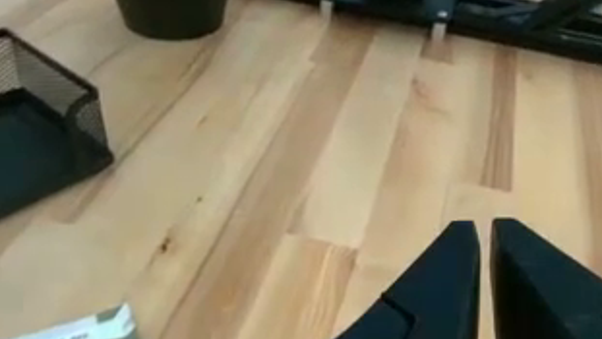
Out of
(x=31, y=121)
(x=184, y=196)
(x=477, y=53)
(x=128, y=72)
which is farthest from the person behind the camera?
(x=477, y=53)

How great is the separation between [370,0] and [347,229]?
276mm

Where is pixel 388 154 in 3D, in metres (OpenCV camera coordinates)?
(0.061, -0.011, 0.434)

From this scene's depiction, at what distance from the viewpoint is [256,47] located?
1.763 ft

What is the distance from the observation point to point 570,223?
0.383 metres

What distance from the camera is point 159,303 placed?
13.17 inches

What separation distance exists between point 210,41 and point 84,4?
12.1cm

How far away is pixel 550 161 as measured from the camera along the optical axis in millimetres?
434

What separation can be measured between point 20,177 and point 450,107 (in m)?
0.292

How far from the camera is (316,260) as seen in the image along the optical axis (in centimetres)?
35.8

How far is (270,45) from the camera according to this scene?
0.542 metres

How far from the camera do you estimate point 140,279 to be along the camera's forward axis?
34.7cm

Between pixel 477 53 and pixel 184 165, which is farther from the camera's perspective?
pixel 477 53

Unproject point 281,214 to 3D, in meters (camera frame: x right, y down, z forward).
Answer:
(-0.010, 0.026, 0.385)

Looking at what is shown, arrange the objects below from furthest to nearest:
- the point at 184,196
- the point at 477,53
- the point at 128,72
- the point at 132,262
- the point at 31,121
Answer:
the point at 477,53 → the point at 128,72 → the point at 31,121 → the point at 184,196 → the point at 132,262

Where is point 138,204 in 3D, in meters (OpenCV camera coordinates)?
(-0.091, 0.020, 0.389)

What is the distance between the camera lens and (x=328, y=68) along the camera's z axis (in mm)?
518

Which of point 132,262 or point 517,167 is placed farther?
point 517,167

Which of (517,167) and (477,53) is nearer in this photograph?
(517,167)

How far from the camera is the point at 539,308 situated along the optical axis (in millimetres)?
70

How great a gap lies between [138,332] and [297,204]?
0.117 m

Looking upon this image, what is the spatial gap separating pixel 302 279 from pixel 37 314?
0.125 meters

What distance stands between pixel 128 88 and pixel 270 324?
9.19 inches
